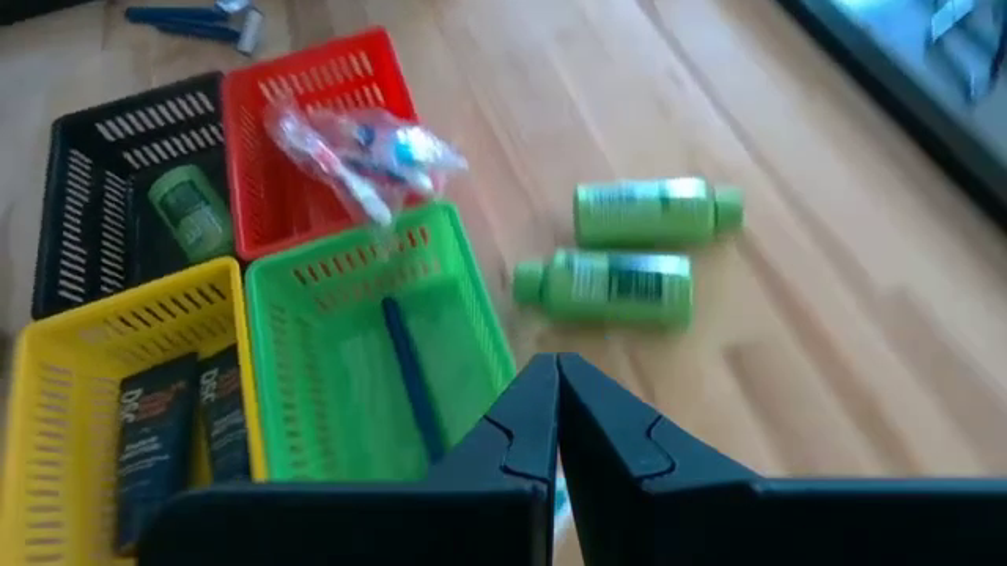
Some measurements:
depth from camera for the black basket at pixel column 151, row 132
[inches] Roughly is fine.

14 inches

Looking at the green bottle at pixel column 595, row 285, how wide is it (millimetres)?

38 millimetres

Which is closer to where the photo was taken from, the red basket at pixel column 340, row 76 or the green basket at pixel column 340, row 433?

the green basket

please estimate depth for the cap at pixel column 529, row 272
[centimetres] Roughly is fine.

29 centimetres

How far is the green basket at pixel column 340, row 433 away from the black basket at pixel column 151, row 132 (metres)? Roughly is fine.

0.26 metres

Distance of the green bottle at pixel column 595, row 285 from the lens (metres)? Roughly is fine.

0.28 metres

